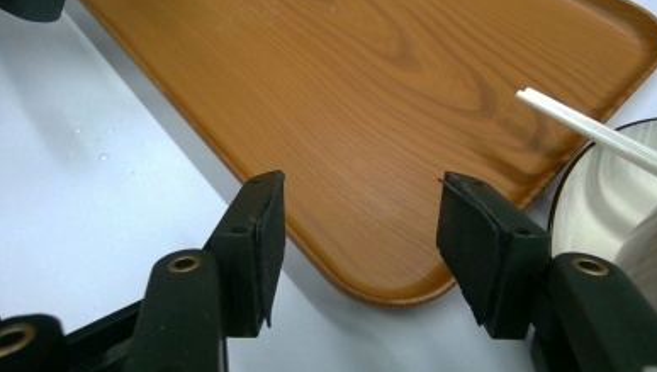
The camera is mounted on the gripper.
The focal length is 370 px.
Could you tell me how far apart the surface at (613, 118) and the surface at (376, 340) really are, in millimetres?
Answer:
178 millimetres
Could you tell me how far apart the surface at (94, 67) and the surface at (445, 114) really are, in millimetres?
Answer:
186 millimetres
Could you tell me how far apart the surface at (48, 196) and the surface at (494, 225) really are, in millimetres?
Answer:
173 millimetres
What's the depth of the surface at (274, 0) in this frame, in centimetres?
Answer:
22.9 centimetres
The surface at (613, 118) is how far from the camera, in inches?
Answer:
7.8 inches
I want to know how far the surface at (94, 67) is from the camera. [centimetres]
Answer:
19.5 centimetres
